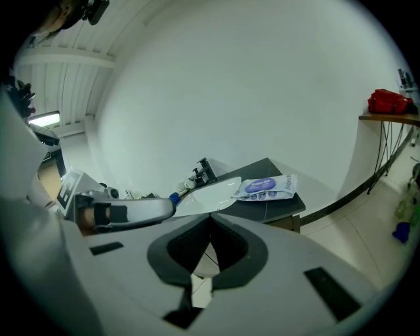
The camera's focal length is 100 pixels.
Where along the depth axis is the pack @ (266, 187), counting from the camera? Tell me briefly.
28.0 cm, roughly.
Give the depth of the spot at pixel (167, 81) relative to the camera. Answer in a sentence.
It's roughly 59.8 cm from the lens.
So how far away from us is the spot at pixel (145, 166) in this picture? Answer in a sentence.
The camera is 95.1 cm from the spot at pixel (145, 166).
What's the camera depth reading for the spot at pixel (137, 165)? Answer in a sentence.
Its depth is about 99.5 cm.
